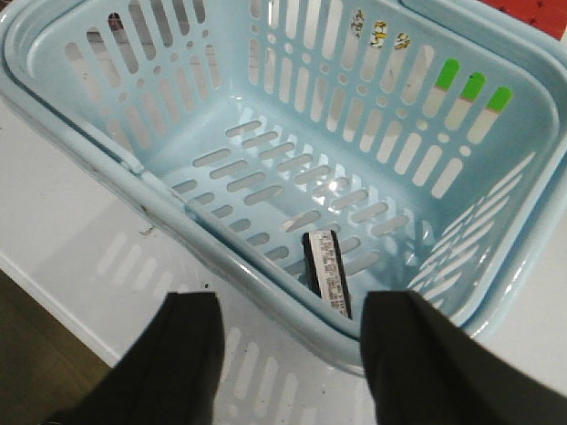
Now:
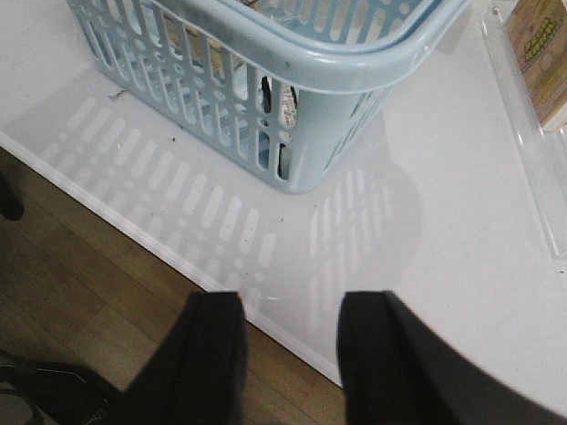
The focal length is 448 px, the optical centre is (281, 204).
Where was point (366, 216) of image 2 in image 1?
hidden
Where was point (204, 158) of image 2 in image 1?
[239, 308]
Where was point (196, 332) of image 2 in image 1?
on the gripper
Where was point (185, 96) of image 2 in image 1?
hidden
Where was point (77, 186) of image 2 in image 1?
[104, 345]
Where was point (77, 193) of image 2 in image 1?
[104, 354]
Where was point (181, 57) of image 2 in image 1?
hidden
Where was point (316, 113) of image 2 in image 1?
hidden
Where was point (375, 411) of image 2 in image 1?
on the gripper
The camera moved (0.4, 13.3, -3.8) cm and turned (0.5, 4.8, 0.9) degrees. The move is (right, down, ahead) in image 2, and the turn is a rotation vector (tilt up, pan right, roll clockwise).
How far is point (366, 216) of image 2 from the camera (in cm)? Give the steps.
Same point in image 1: hidden, so can't triangulate
Depth ≈ 39.6 cm
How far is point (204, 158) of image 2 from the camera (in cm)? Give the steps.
Same point in image 1: (239, 308)
Lens distortion: small
Corrected for the turn = (239, 308) rotated by (-0.5, -4.8, -0.9) degrees = (202, 314)
Parallax in y = 314 − 158 = 156 px
Pixels from centre = 314 − 204 = 110 px
Depth = (focal length × move down − pixels from centre × move ahead) ÷ parallax = (448 × 13.3 − 110 × (-3.8)) ÷ 156 = (5958.4 − (-418)) ÷ 156 = 6376.4 ÷ 156 = 40.9 cm
